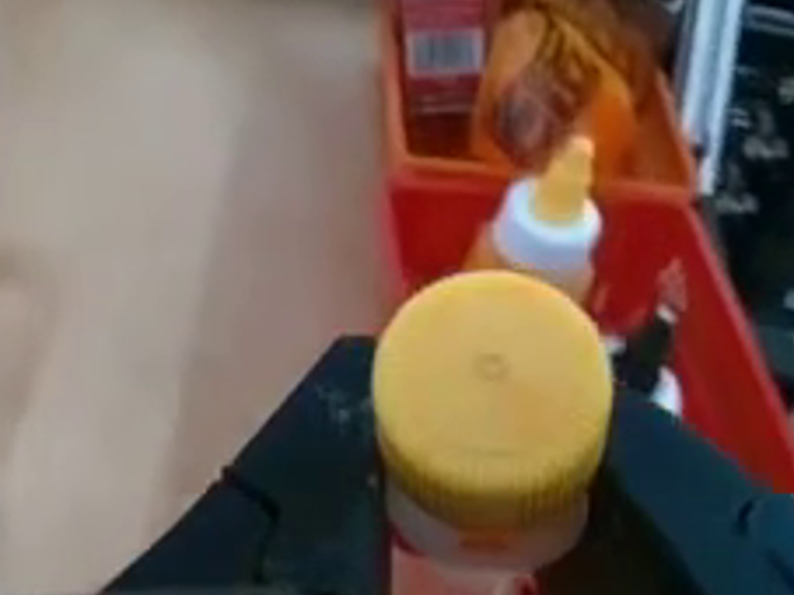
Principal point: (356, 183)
Write the position of the yellow squeeze bottle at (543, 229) relative to the camera as x, y, z, in inches, using the axes x right, y down, z forward.
(2.0, 0.5, 12.3)
